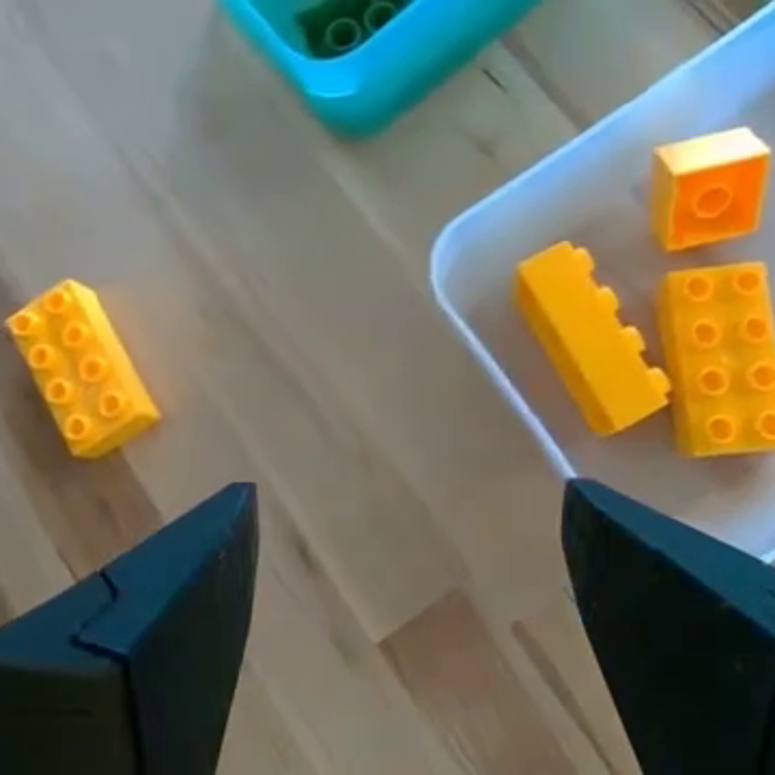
Which way would a fan aimed from the studded orange block at (95, 397) at the yellow brick at (733, 416) push the air, left or right as seen by the camera? -> Right
If I'm facing the camera, should I look to my left or right of the yellow brick at (733, 416) to find the studded orange block at (95, 397)? -> Right
